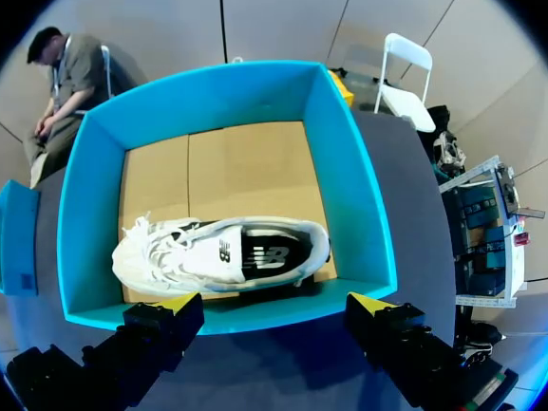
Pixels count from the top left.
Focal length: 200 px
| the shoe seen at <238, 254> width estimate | 6.8 centimeters |
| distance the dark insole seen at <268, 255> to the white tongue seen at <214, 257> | 8.1 centimeters |
